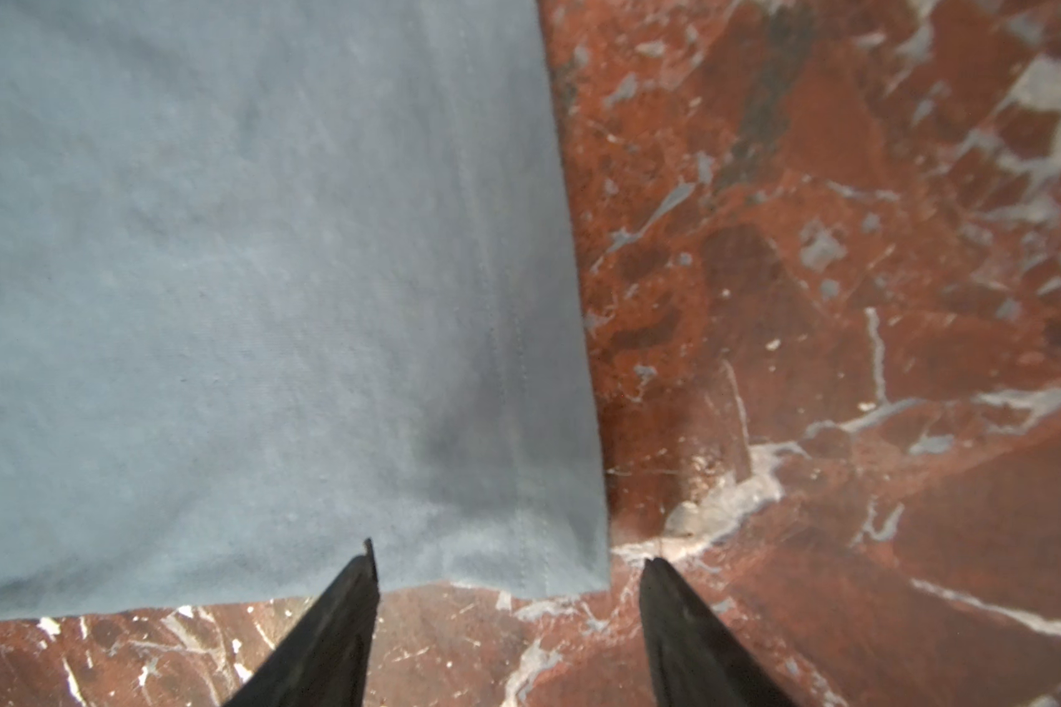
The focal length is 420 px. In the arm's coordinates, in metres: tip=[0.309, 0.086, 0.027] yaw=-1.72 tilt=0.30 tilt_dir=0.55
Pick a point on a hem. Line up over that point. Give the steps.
Hem: pixel (543, 541)
Going straight down, the gripper lands at: (511, 526)
Gap right in the image ≈ 0.009 m
Gap up in the image ≈ -0.003 m
Image right, in the arm's axes = (cos(yaw), sin(yaw)) = (cos(-1.72), sin(-1.72)) = (-0.149, -0.989)
Image up, in the arm's axes = (-sin(yaw), cos(yaw)) = (0.989, -0.149)
Move = gap right × image right + gap up × image up = 0.009 × (-0.149, -0.989) + (-0.003) × (0.989, -0.149) = (-0.004, -0.008) m
New position = tip + move = (0.309, 0.086) + (-0.004, -0.008) = (0.305, 0.078) m
Distance to move = √((-0.004)² + (-0.008)²) = 0.009 m
Already lined up (within 0.02 m)? 0.009 < 0.02, so yes
